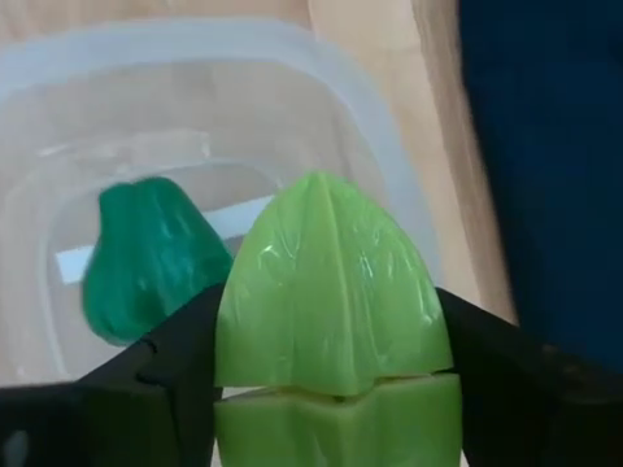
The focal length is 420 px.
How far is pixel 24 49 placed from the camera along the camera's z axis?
14.7 centimetres

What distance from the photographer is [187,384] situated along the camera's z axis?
65 mm

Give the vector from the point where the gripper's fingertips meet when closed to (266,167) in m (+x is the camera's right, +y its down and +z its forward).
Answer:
(-0.024, -0.045, 0.048)

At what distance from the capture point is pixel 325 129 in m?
0.162

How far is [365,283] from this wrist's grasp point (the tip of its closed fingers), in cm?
3.1

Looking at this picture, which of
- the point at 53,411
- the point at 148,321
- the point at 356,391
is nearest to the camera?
the point at 53,411

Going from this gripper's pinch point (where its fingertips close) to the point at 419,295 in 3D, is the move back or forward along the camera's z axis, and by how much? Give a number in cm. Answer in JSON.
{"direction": "back", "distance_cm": 2.7}

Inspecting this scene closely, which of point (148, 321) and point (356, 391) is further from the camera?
point (148, 321)

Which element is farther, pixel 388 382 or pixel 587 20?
pixel 587 20

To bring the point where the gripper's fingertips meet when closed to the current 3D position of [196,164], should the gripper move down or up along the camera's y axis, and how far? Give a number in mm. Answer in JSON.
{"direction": "up", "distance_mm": 46}

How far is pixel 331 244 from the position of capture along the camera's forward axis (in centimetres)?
8.2

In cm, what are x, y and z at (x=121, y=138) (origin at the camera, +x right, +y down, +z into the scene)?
(-6.9, -3.4, 15.0)

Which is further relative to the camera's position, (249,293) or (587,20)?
(587,20)

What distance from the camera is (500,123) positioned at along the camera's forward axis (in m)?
0.170

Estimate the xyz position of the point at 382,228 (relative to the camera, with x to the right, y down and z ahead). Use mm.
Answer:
(14, -1, 86)

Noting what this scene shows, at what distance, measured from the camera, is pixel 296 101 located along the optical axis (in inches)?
6.33

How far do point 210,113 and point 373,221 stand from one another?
0.313 ft

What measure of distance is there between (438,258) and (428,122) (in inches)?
2.15

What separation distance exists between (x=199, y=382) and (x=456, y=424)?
48mm

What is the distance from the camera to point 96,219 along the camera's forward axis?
14.8 cm

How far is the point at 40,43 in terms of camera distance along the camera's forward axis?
0.484 feet

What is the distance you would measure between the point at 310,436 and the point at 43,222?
0.412 feet

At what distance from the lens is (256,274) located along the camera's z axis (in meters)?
0.083

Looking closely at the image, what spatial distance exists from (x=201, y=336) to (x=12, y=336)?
108 millimetres

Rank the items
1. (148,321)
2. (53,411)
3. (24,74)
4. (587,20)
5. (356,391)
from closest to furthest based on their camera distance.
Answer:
(53,411) < (356,391) < (148,321) < (24,74) < (587,20)

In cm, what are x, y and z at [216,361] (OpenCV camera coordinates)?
(-1.8, 2.4, 7.9)
